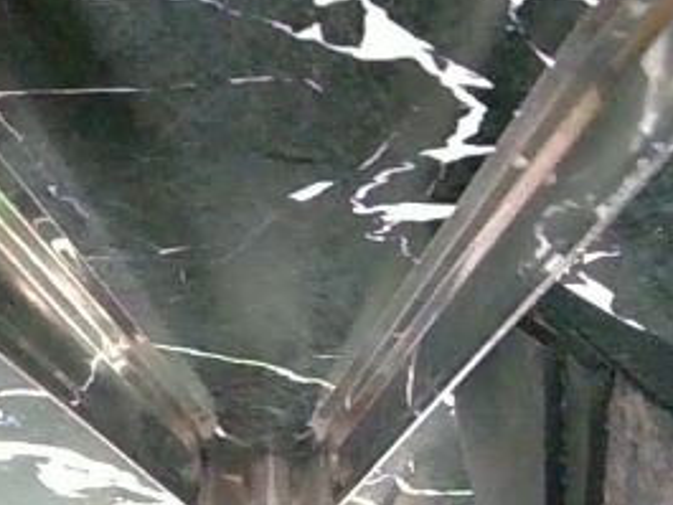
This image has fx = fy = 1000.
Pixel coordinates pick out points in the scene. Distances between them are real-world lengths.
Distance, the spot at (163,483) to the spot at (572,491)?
0.10 m.

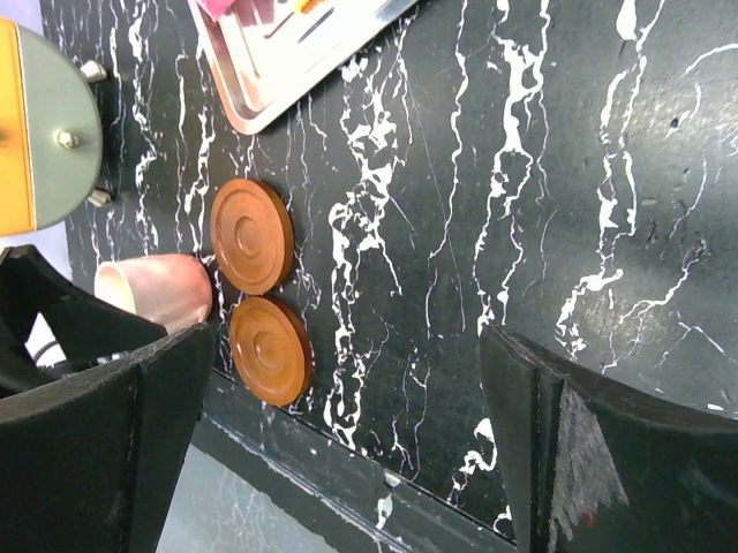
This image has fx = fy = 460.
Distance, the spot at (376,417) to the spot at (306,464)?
0.12 m.

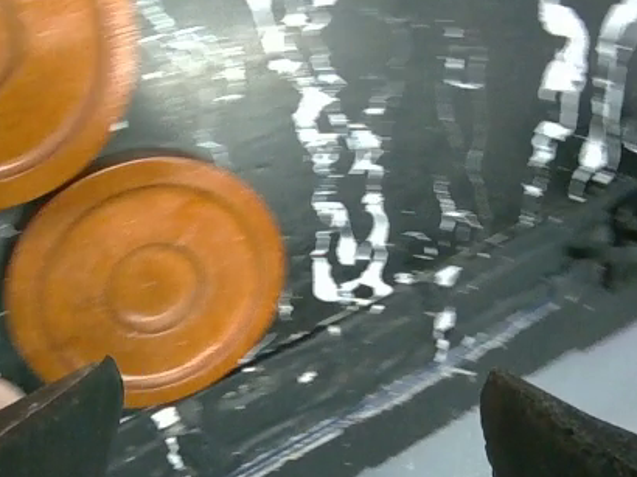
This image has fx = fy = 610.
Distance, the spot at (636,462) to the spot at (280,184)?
0.20 m.

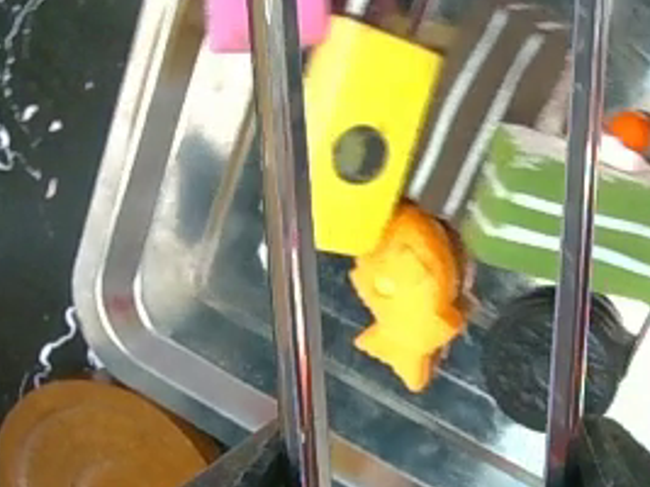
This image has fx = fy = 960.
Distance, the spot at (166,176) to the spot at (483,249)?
0.14 m.

